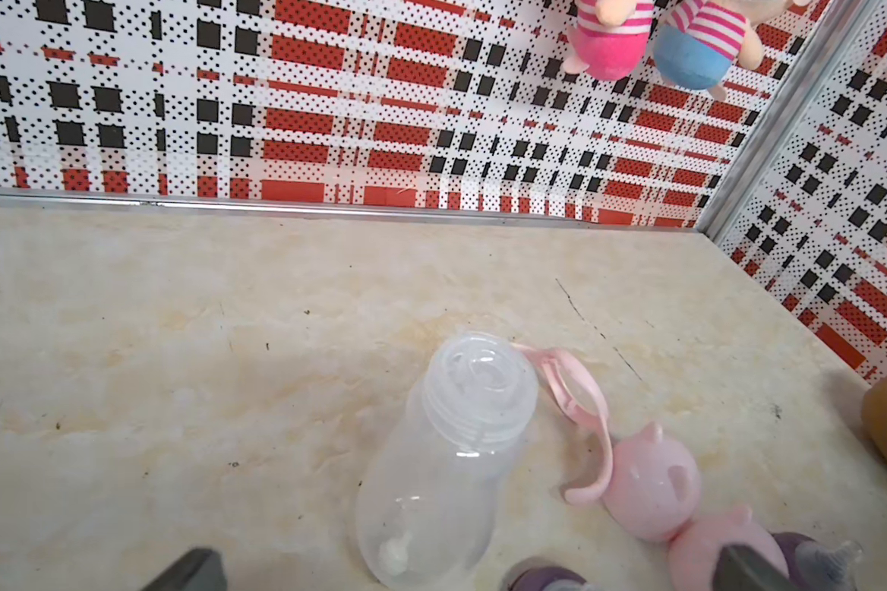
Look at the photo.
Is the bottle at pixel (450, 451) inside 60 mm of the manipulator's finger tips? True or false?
false
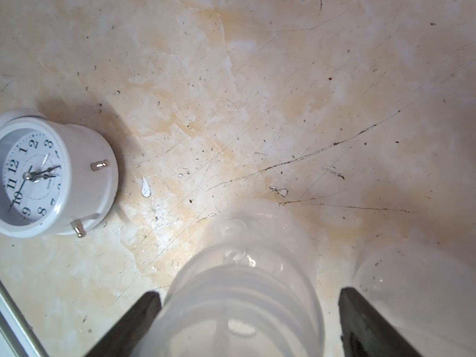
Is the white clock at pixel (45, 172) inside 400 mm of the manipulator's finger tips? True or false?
true
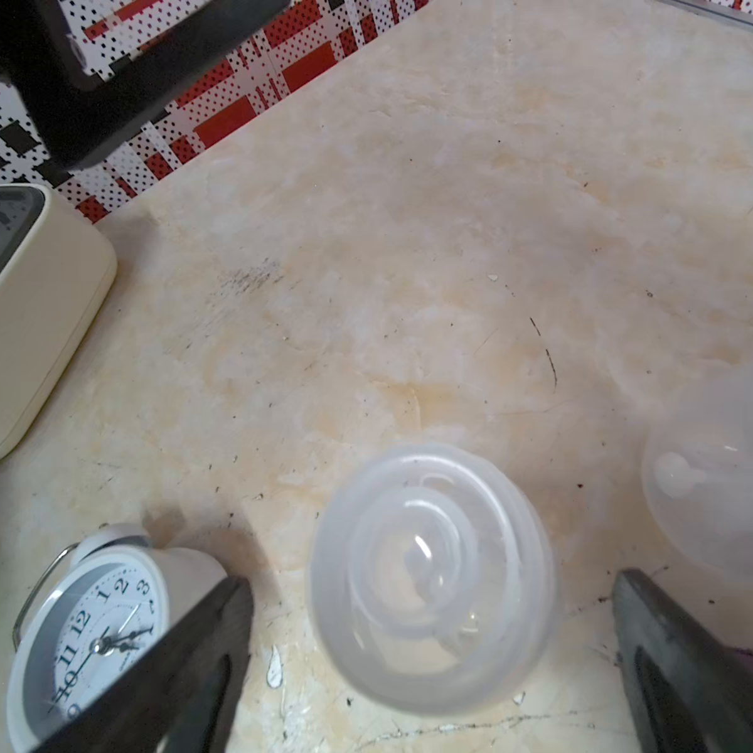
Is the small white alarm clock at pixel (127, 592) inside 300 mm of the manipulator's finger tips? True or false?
true
